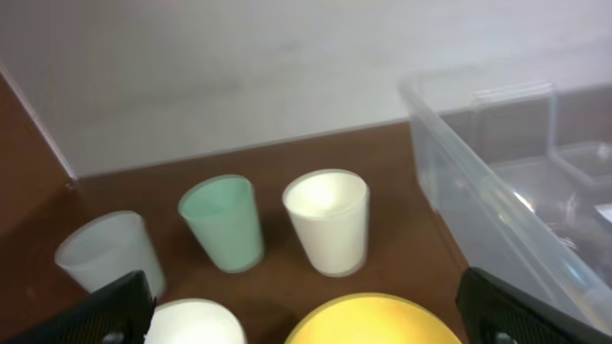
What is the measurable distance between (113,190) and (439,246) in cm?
56.5

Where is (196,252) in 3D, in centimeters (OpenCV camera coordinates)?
(-13.4, 9.9, 39.3)

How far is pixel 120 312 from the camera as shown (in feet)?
0.262

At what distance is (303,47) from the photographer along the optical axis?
55.7cm

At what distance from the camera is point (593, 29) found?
531mm

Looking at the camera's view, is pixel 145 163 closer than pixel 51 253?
No

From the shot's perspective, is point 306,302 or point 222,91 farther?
point 222,91

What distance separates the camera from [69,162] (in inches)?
26.39

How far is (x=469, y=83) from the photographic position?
1.217ft

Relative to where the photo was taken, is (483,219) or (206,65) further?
(206,65)

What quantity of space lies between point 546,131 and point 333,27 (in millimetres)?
351

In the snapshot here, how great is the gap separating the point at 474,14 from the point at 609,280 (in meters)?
0.443

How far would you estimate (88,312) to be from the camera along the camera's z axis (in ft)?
0.227

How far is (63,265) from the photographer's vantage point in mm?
286

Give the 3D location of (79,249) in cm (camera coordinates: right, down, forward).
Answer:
(-22.5, 7.7, 31.8)

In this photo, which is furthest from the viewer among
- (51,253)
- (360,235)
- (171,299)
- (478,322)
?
(51,253)

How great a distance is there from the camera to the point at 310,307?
0.957 ft

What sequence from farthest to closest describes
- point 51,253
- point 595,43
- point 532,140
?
point 595,43 → point 51,253 → point 532,140

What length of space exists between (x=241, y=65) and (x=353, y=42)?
200 millimetres

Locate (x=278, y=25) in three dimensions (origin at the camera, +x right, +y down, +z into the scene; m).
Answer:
(-0.046, -0.247, 0.540)

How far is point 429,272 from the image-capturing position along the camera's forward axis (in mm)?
299

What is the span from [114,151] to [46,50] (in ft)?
0.675

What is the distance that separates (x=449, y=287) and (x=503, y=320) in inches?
9.11
